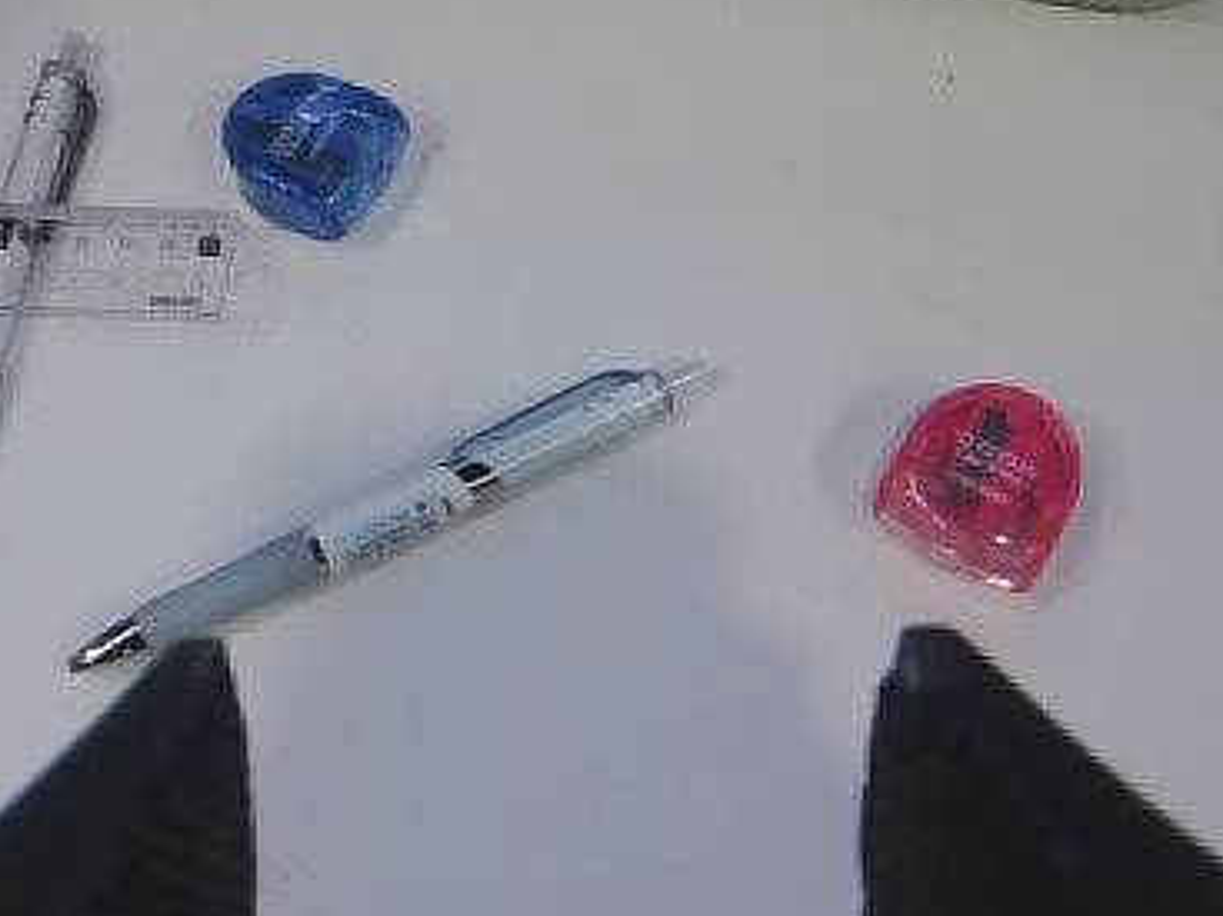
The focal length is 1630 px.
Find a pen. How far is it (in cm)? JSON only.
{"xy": [611, 408], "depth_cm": 35.7}
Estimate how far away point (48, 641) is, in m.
0.348
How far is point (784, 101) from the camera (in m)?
0.406
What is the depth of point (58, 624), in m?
0.349
